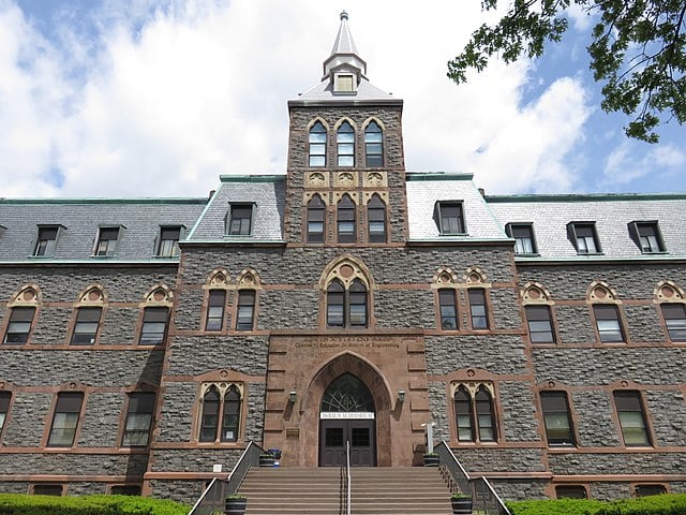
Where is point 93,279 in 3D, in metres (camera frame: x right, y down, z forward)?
(-11.28, 0.99, 24.20)

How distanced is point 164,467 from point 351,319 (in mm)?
8738

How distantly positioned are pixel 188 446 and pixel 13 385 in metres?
8.57

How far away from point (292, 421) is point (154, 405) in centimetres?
618

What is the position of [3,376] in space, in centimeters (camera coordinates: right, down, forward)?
(-1413, 493, 2227)

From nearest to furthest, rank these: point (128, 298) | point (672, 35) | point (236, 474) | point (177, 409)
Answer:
1. point (672, 35)
2. point (236, 474)
3. point (177, 409)
4. point (128, 298)

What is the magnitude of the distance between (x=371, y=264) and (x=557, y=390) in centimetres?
900

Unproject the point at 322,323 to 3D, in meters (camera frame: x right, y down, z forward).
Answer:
(-0.84, 2.64, 21.42)

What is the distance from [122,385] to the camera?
22.1m

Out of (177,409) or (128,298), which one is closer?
(177,409)

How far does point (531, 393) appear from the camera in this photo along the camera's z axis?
20.1 meters

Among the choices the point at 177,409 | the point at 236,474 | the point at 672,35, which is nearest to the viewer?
the point at 672,35

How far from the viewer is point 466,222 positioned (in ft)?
78.4

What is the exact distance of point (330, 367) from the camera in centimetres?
2058

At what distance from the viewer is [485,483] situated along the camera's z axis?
14109 millimetres

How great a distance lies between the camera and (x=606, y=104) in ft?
32.6

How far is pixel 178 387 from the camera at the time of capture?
2039 centimetres

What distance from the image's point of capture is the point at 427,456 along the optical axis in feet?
59.9

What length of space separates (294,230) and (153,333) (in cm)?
757

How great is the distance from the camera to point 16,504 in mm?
14516

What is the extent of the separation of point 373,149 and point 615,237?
39.3 feet

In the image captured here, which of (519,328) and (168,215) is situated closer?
(519,328)
